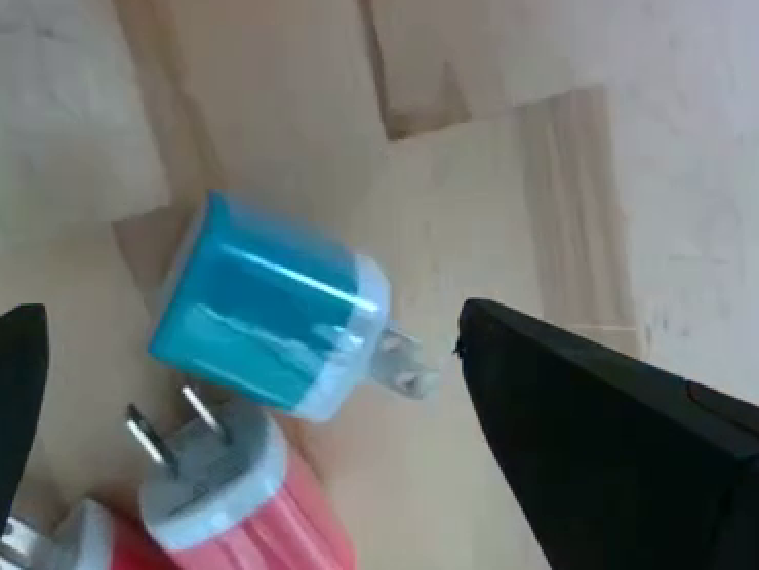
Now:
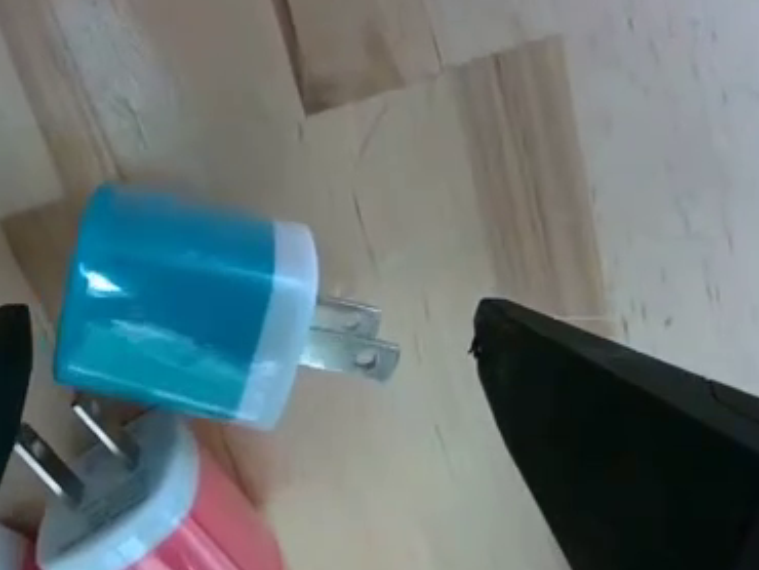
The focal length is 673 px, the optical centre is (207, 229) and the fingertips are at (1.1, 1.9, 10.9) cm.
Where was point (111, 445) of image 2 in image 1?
[212, 422]
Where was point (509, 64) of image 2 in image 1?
[561, 106]
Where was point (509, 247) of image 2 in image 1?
[553, 263]
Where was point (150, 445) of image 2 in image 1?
[241, 425]
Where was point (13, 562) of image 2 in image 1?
[107, 531]
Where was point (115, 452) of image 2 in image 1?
[215, 428]
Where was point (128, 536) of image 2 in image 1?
[231, 502]
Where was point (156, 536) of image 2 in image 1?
[256, 502]
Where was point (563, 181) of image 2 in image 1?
[602, 205]
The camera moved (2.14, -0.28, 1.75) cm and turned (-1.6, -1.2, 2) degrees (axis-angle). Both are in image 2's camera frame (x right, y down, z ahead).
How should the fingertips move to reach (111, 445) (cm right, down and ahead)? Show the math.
Same point in image 1: (212, 422)
Lens distortion: small
With the camera's turn undone = (212, 422) rotated by (1.6, 1.2, -2) degrees = (232, 401)
Parallax in x = 232 - 111 = 121 px
Pixels from centre = 232 - 207 = 25 px
Depth = (focal length * move right - pixels from centre * move ahead) / parallax = (673 * 2.14 - 25 * 1.75) / 121 = (1440.22 - 43.75) / 121 = 1396.47 / 121 = 11.5 cm
Right of the camera = (x - centre x) * depth / focal length = (111 - 207) * 11.5 / 673 = -1.6 cm
Down from the camera = (y - centre y) * depth / focal length = (445 - 229) * 11.5 / 673 = 3.7 cm
From the fingertips = (right, down, depth) - fingertips = (-1.6, 3.7, 11.5) - (1.1, 1.9, 10.9) = (-2.7, 1.8, 0.6) cm
Would the fingertips close on that exact spot? no
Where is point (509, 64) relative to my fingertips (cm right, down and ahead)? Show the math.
Same point in image 1: (561, 106)
Lens distortion: small
With the camera's turn undone = (561, 106) rotated by (1.6, 1.2, -2) degrees = (576, 72)
Parallax in x = 576 - 509 = 67 px
Pixels from centre = 576 - 207 = 369 px
Depth = (focal length * move right - pixels from centre * move ahead) / parallax = (673 * 2.14 - 369 * 1.75) / 67 = (1440.22 - 645.75) / 67 = 794.47 / 67 = 11.9 cm
Right of the camera = (x - centre x) * depth / focal length = (509 - 207) * 11.9 / 673 = 5.3 cm
Down from the camera = (y - centre y) * depth / focal length = (64 - 229) * 11.9 / 673 = -2.9 cm
From the fingertips = (right, down, depth) - fingertips = (5.3, -2.9, 11.9) - (1.1, 1.9, 10.9) = (4.2, -4.8, 1.0) cm
Would the fingertips close on that exact spot? no
